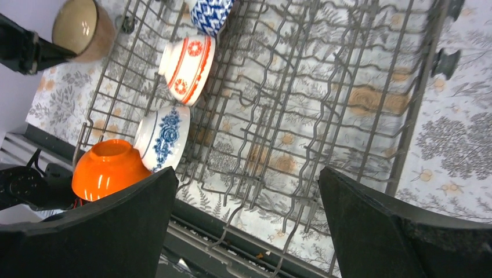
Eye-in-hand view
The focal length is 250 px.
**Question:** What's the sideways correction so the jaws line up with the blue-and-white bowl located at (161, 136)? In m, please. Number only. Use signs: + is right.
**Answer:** -0.116

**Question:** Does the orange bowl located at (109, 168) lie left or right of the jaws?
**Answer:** left

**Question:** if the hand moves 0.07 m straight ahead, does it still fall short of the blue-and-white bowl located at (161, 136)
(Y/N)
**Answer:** Y

